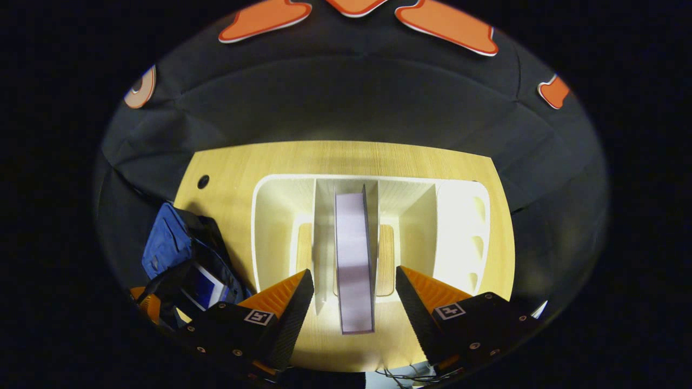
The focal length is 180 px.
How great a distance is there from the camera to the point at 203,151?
0.443 m

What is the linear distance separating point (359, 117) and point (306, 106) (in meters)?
0.114

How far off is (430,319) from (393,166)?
422 mm

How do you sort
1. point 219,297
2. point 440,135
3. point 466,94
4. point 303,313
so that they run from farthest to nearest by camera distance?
point 440,135 > point 219,297 > point 466,94 > point 303,313

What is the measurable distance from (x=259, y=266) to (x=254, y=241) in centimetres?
4.8

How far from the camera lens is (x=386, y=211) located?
12.79 inches

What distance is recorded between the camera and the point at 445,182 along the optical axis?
8.20 inches

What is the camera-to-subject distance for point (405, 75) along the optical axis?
180 millimetres

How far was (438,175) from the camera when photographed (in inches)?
17.15

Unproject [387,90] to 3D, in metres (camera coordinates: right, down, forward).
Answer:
(0.067, -0.201, 0.225)

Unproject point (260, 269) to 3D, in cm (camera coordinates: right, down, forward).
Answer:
(-13.3, 12.4, 22.1)

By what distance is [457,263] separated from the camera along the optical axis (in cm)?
19.8

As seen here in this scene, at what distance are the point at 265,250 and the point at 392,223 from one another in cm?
25.7

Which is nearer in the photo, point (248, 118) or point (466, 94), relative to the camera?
point (466, 94)

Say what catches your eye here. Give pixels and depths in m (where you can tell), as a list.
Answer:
- bookshelf (281, 216): 0.309 m
- book (205, 289)
- open schoolbag (168, 243)

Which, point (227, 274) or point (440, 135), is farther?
point (440, 135)

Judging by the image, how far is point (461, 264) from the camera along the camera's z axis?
0.196 m

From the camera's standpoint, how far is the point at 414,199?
10.34 inches
